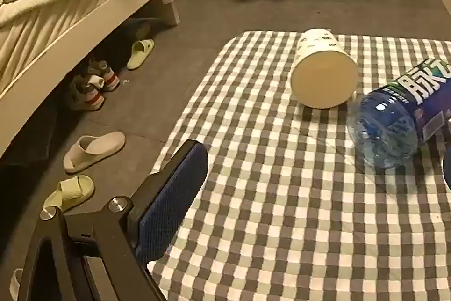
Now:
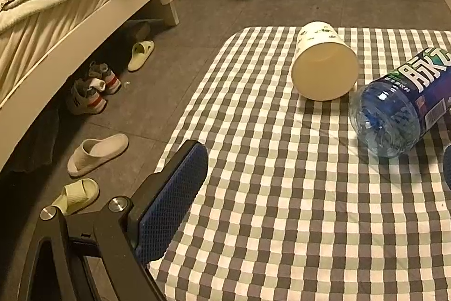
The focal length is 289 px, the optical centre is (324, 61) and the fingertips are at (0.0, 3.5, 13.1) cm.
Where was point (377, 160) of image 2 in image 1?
[374, 170]
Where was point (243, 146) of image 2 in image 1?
[240, 152]
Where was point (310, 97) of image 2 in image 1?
[308, 104]
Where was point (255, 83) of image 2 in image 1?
[253, 88]
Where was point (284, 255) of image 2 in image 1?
[277, 262]
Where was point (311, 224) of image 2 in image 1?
[305, 233]
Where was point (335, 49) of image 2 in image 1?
[335, 57]
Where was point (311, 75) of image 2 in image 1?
[310, 82]
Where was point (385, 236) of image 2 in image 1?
[379, 246]
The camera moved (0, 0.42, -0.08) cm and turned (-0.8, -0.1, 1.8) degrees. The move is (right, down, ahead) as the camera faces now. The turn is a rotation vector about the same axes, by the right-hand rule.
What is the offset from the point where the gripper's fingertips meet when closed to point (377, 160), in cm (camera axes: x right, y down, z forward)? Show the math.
Match in image 1: (374, 170)
Lens distortion: small
Without the rotation = (374, 170) rotated by (0.8, 0.1, -1.8) degrees = (378, 164)
Parallax in y = 164 − 160 = 4 px, too small to triangulate
Depth ≈ 25.1 cm
Right of the camera ≈ 4.9 cm
Down from the camera ≈ 9.0 cm
Offset = (right, down, depth) − fingertips = (4.9, 9.0, 25.1) − (0.0, 3.5, 13.1) = (4.9, 5.5, 12.0) cm
Between the fingers? no
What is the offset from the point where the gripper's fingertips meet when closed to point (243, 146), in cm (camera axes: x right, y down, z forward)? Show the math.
Match in image 1: (240, 152)
Lens distortion: small
Without the rotation = (240, 152) rotated by (0.8, 0.1, -1.8) degrees = (244, 150)
Parallax in y = 150 − 146 = 4 px, too small to triangulate
Depth ≈ 26.4 cm
Right of the camera ≈ -7.8 cm
Down from the camera ≈ 8.2 cm
Offset = (right, down, depth) − fingertips = (-7.8, 8.2, 26.4) − (0.0, 3.5, 13.1) = (-7.8, 4.7, 13.3) cm
Between the fingers? no
